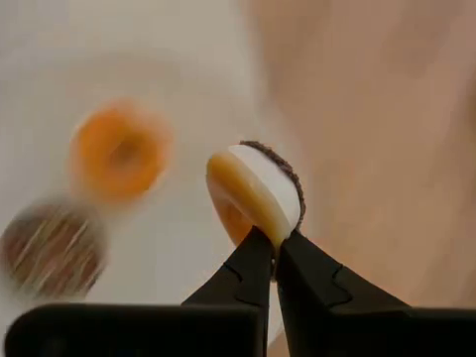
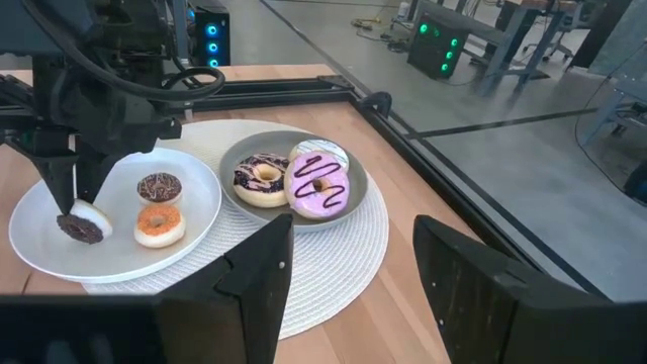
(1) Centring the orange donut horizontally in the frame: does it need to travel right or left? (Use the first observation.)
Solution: Right.
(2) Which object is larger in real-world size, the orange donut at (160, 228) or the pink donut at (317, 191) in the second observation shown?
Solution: The pink donut.
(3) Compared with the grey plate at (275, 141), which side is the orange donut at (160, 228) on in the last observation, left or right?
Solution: Left.
